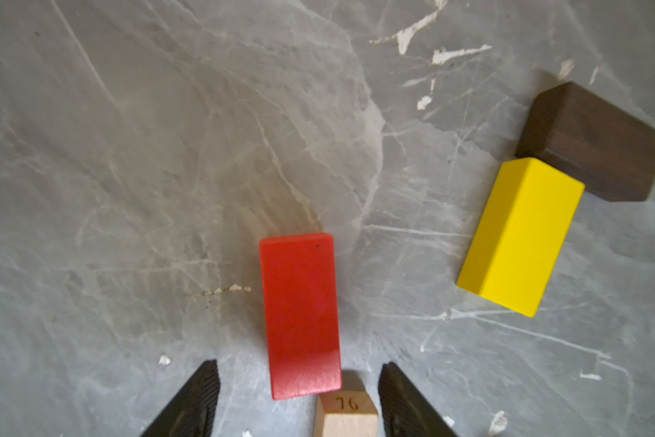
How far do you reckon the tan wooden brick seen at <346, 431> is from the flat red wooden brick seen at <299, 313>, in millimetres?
54 mm
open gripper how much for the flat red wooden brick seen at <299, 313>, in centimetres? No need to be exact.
3 cm
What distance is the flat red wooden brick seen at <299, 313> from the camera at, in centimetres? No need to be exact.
10 cm
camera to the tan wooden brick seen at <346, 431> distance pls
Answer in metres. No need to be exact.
0.11 m
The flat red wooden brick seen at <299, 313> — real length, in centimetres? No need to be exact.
6 cm
